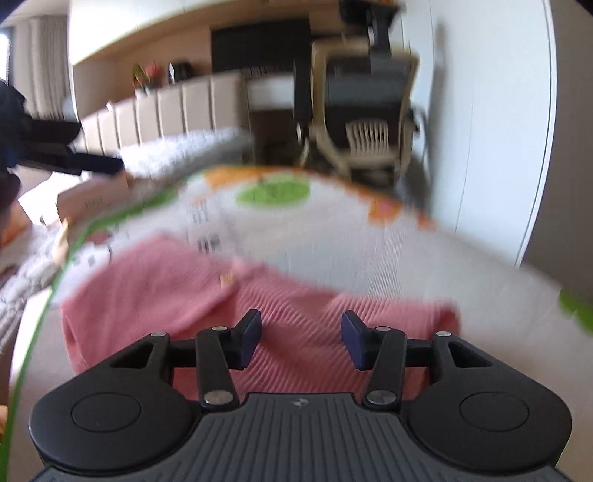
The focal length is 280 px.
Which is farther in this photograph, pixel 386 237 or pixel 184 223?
pixel 184 223

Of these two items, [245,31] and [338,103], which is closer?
[338,103]

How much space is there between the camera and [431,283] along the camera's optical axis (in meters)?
0.253

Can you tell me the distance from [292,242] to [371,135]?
90.1cm

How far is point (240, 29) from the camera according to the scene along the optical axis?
1424 millimetres

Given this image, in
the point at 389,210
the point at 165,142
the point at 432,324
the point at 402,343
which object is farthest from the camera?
the point at 165,142

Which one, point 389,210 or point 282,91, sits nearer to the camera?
point 389,210

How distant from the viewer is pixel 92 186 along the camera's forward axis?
519mm

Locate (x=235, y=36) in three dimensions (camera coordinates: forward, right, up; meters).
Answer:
(1.450, -0.458, 1.504)

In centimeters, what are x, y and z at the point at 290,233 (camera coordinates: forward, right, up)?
(36.4, -1.6, 2.5)

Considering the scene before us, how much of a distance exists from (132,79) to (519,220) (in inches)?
97.39

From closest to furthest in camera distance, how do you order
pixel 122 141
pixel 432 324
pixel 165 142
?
pixel 432 324 → pixel 165 142 → pixel 122 141

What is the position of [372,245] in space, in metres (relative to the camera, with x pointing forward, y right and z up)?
(0.318, 0.083, 0.008)

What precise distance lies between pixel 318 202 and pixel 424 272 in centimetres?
22.0

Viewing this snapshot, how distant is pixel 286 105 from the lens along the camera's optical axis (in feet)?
4.597

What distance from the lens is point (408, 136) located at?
109.1cm

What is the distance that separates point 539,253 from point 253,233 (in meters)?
0.656

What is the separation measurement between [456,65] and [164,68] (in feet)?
6.411

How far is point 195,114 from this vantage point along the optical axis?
1.393 meters

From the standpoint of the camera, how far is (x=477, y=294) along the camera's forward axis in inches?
8.97

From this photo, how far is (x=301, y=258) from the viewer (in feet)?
1.028

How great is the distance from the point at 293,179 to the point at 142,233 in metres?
0.307

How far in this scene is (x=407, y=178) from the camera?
4.814 feet
